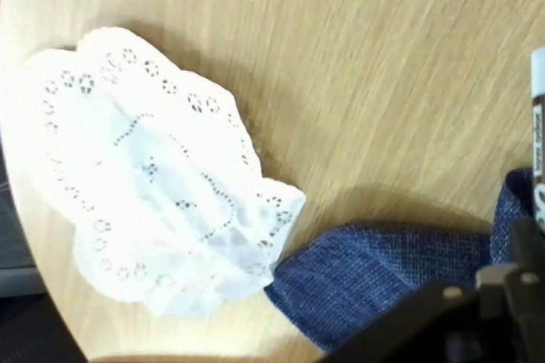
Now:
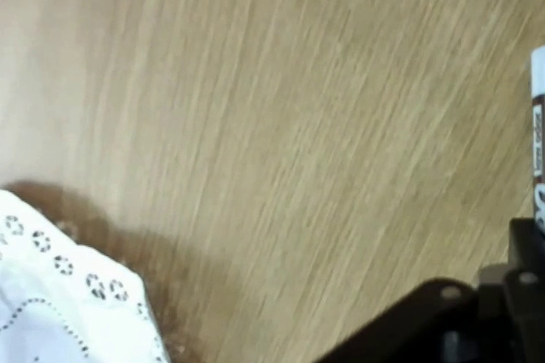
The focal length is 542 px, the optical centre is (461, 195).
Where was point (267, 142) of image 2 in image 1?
out of view
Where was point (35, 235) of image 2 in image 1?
[146, 64]
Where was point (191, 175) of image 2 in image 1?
[263, 18]
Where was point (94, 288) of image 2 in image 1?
[193, 104]
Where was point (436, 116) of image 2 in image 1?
out of view
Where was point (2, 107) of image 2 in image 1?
out of view
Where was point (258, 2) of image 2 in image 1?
out of view
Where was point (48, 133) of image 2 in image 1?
out of view
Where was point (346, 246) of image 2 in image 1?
[378, 72]
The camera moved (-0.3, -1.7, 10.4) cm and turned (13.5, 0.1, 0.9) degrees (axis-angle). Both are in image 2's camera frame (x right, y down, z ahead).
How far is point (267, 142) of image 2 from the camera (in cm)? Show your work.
Match in image 1: out of view, so can't triangulate
Depth by eye: about 22.1 cm
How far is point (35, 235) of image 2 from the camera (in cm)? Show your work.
Match in image 1: (146, 64)
Lens distortion: small
Corrected for the turn = (146, 64) rotated by (-13.5, -0.1, -0.9) degrees = (152, 199)
Shift in x = 152 - 35 = 117 px
Pixels from centre = 152 - 461 = -309 px
Depth = (focal length * move right - pixels from centre * move ahead) / shift = (542 * (-0.3) - (-309) * 10.4) / 117 = (-162.6 - (-3213.6)) / 117 = 3051 / 117 = 26.1 cm
